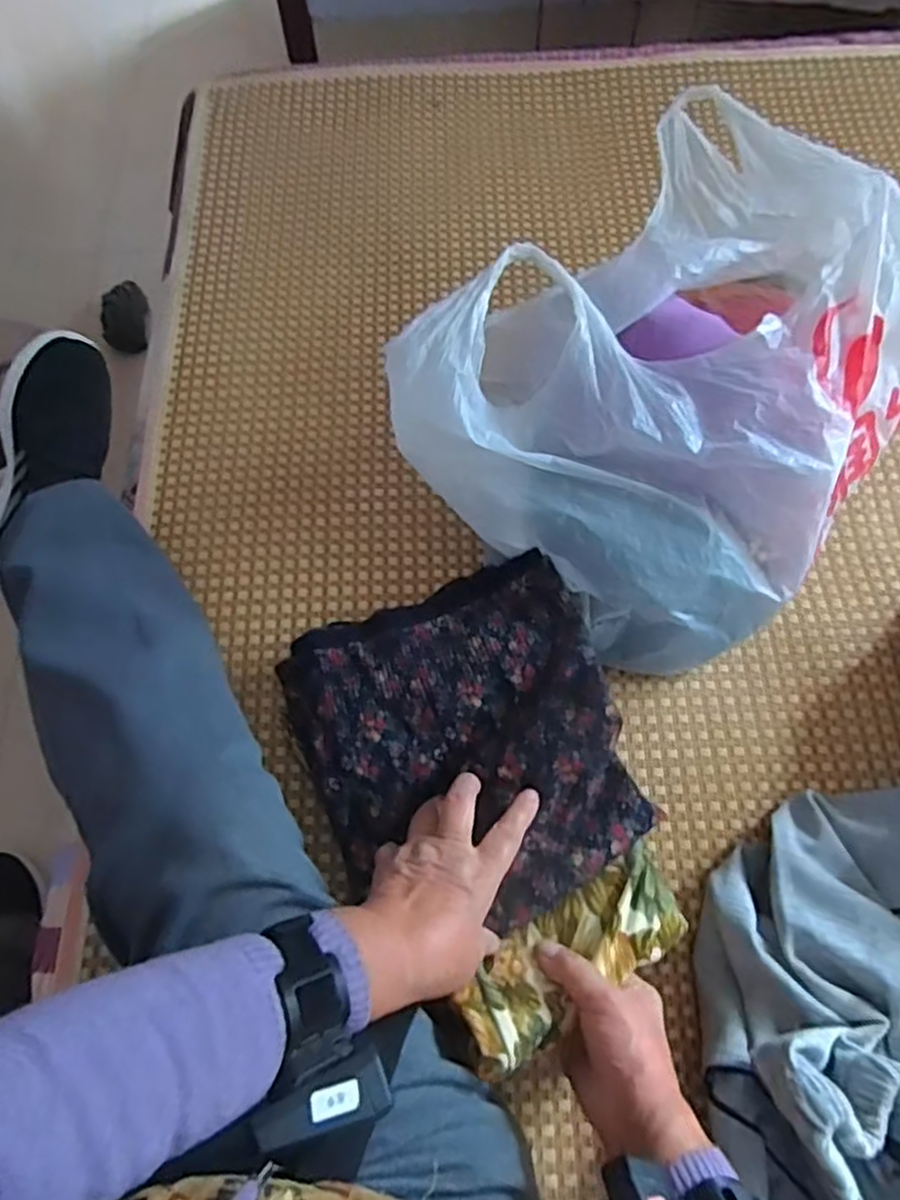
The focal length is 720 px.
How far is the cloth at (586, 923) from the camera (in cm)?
49.7
